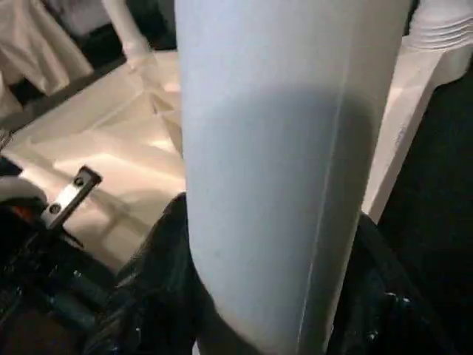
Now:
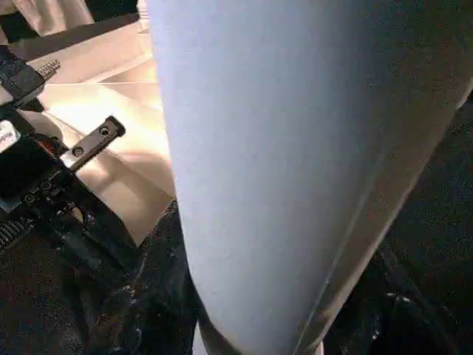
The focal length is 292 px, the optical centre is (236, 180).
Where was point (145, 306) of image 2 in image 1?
on the gripper
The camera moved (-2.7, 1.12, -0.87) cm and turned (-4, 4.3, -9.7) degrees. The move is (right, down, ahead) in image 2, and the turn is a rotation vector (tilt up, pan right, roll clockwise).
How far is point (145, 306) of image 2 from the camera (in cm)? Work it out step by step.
In image 1: it moves with the camera, so can't triangulate
Depth ≈ 6.0 cm
